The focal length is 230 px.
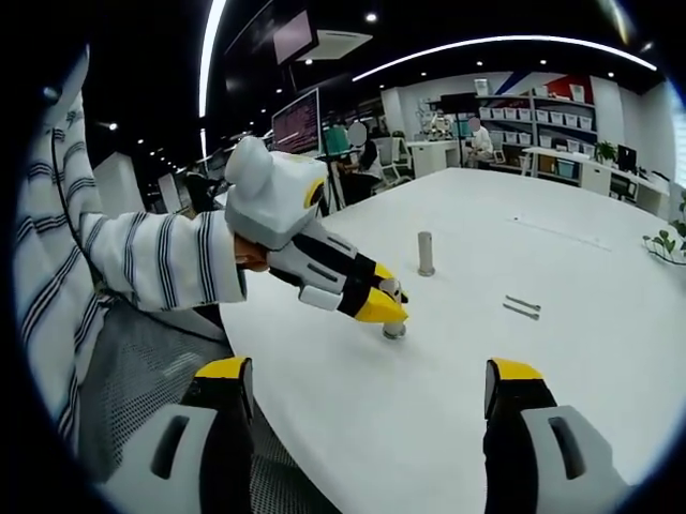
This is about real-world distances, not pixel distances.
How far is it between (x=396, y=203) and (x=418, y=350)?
0.507 metres

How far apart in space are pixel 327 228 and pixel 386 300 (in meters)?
0.422

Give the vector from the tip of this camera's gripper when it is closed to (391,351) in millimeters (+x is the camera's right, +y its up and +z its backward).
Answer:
(33, -35, -104)

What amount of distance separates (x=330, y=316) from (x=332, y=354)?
66 mm

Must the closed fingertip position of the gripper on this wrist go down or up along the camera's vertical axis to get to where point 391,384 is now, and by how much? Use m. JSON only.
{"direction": "down", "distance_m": 0.057}

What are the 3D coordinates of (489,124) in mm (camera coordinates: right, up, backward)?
(2892, 3029, -3687)

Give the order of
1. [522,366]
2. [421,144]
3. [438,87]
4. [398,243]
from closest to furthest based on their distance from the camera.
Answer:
[522,366] → [398,243] → [421,144] → [438,87]

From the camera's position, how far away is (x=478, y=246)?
1.204 feet

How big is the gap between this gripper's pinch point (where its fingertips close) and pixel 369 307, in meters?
0.064

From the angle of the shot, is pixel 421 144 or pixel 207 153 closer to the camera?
pixel 421 144

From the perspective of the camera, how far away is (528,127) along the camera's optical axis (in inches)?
118.91

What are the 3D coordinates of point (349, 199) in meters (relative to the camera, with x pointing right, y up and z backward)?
(-0.084, 0.692, -2.438)

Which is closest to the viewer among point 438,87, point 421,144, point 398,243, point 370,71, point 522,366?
point 522,366

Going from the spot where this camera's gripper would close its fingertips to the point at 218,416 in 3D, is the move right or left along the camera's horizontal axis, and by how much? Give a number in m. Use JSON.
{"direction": "left", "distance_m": 0.071}

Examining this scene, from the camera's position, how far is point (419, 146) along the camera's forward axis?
3065 mm

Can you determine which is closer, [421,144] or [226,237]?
[226,237]

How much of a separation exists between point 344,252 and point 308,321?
0.132 m

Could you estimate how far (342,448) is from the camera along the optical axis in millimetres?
145

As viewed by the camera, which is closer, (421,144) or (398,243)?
(398,243)

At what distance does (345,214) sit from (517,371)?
60.1cm

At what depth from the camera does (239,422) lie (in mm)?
78

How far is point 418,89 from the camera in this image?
455.1cm

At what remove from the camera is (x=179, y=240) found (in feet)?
0.482

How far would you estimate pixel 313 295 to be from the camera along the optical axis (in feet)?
0.562

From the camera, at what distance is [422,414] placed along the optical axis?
15.9 centimetres

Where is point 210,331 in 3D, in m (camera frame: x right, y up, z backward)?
(-0.225, -0.106, -0.283)

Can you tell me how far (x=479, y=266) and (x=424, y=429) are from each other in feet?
0.849
